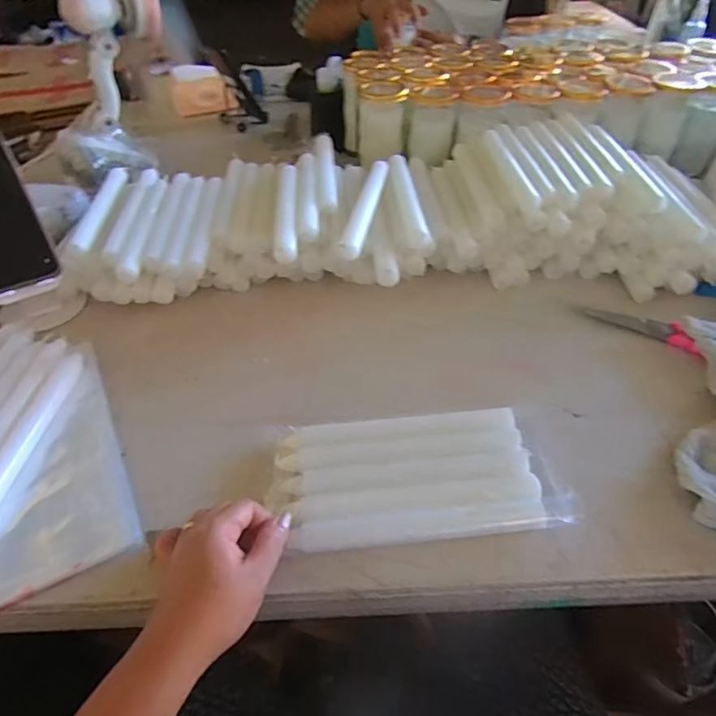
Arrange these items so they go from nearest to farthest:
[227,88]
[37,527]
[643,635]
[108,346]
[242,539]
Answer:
[242,539]
[37,527]
[108,346]
[643,635]
[227,88]

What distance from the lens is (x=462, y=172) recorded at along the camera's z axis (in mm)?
655

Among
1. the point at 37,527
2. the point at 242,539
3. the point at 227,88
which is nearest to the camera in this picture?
the point at 242,539

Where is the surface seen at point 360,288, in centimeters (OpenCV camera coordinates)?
(0.4, -8.6, 61.2)

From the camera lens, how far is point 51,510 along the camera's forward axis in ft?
1.330

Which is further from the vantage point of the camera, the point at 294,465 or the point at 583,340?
the point at 583,340

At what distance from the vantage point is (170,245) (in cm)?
56.9

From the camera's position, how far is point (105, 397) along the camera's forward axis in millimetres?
491

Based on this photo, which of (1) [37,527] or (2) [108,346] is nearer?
(1) [37,527]

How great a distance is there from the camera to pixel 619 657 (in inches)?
32.25

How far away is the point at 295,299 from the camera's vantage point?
23.77 inches

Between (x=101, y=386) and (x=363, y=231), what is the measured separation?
31.5 centimetres

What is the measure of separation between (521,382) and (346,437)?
0.216m

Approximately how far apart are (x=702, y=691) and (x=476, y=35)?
4.612ft

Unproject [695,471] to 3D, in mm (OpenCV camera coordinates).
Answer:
(277, 93, 407)

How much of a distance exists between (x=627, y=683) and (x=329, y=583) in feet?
2.412

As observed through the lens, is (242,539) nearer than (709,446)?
Yes

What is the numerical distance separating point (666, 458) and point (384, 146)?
1.942 ft

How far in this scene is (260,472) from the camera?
1.373ft

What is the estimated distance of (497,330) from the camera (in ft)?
1.923

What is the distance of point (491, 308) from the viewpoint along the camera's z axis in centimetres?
60.5

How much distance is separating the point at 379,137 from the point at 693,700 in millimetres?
975

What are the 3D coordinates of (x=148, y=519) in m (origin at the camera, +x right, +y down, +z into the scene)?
(-0.169, 0.129, 0.399)
